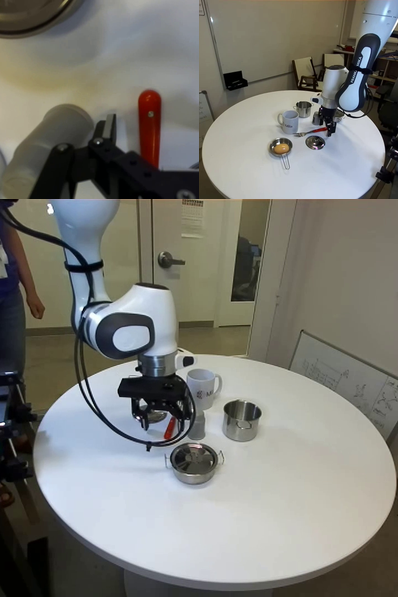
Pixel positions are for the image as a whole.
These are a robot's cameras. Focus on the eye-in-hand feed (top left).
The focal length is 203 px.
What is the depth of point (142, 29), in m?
0.151
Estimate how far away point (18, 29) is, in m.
0.118
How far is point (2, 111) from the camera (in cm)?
18.1
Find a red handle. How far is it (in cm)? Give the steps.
Pixel: (150, 127)
Endpoints: (139, 129), (160, 129)
Size in pixels = 160 - 139 = 21 px
Real size ≈ 1.7 cm
Depth = focal length × real size / size in pixels = 203 × 1.7 / 21 = 16.4 cm
